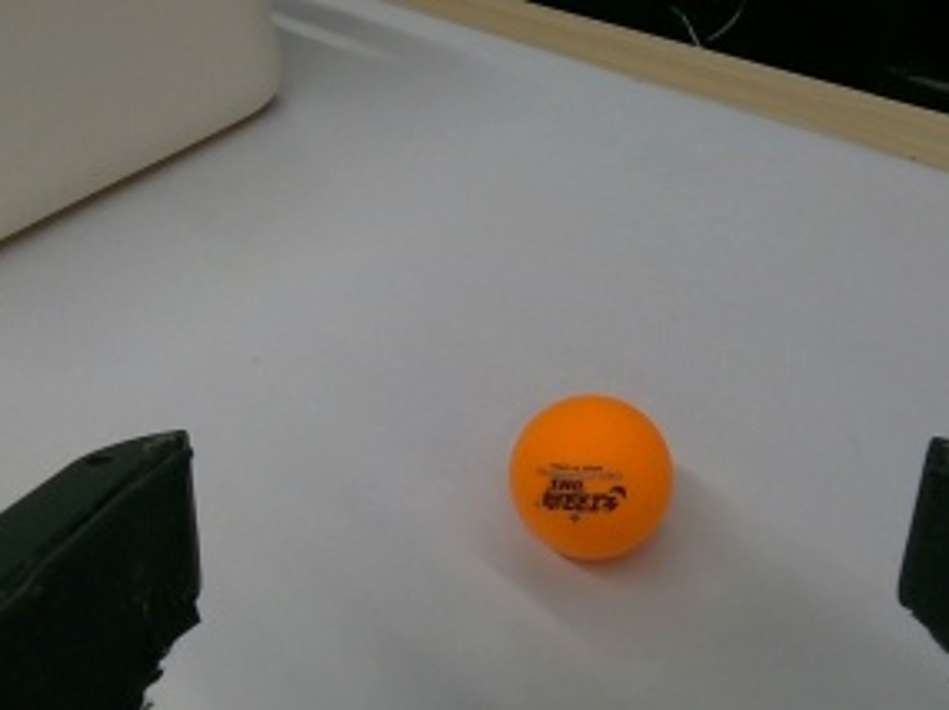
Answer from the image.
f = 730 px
Looking at the orange ball, how wide is it?
Options: 53 mm | 37 mm
37 mm
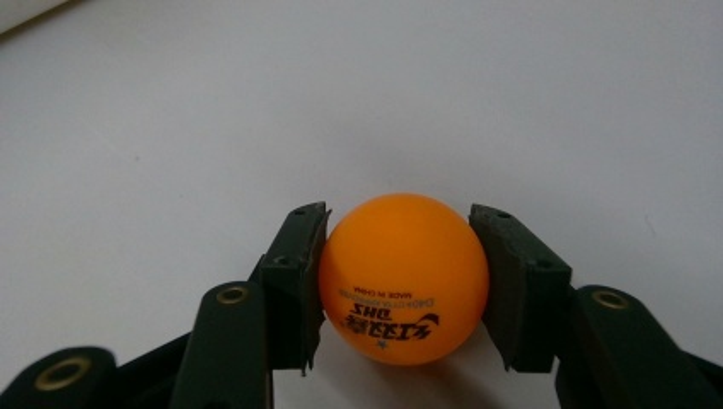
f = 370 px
Looking at the orange ping-pong ball, how wide is it?
Options: 32 mm | 17 mm
32 mm
